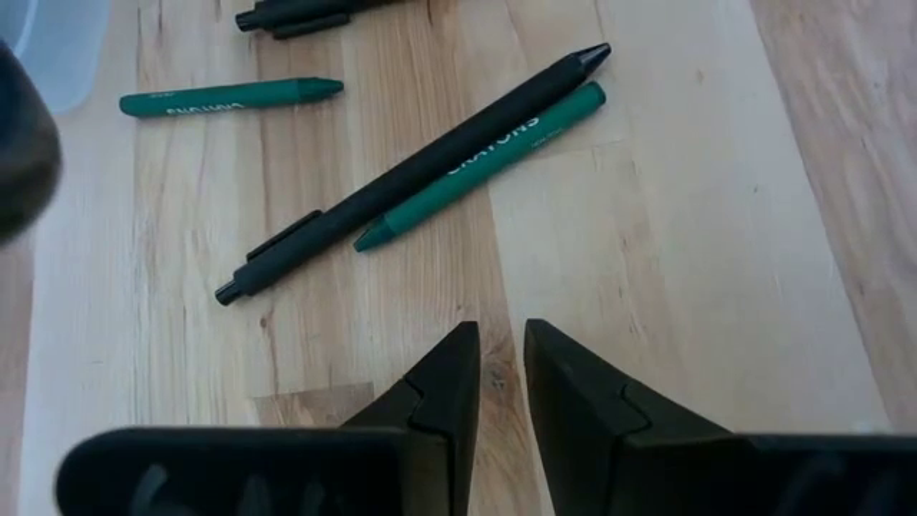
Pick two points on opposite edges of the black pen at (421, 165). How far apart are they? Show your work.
Actual size ≈ 14.6 cm
Edges: (216, 295), (609, 47)
Apparent size = √((609 − 216)² + (295 − 47)²) = 465 px
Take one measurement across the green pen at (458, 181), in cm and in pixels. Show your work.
Actual size ≈ 8.9 cm
Edges: (355, 248), (603, 90)
Apparent size = √((603 − 355)² + (248 − 90)²) = 294 px
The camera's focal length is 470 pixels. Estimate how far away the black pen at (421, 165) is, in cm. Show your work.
Distance from the camera = focal length × actual size / apparent size = 470 × 14.6 / 465 = 14.8 cm
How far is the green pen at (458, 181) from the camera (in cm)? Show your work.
Distance from the camera = focal length × actual size / apparent size = 470 × 8.9 / 294 = 14.2 cm
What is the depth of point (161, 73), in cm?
18.0
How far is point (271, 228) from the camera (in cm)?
15.6
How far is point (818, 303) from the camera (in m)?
0.120
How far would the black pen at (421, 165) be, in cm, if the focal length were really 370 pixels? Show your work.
Distance from the camera = focal length × actual size / apparent size = 370 × 14.6 / 465 = 11.6 cm
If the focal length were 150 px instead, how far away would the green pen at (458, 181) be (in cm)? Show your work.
Distance from the camera = focal length × actual size / apparent size = 150 × 8.9 / 294 = 4.5 cm
